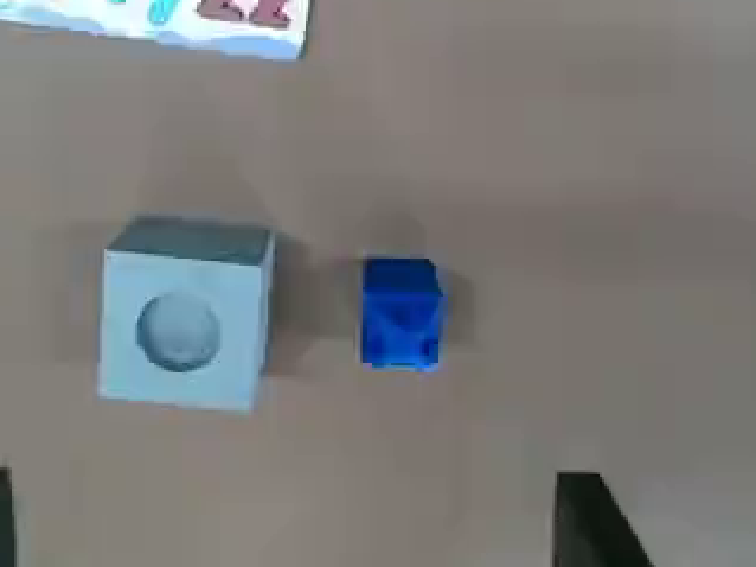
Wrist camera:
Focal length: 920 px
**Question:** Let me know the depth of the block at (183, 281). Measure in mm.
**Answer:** Looks like 525 mm.

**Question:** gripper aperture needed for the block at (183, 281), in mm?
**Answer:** Around 95 mm, I'd say.

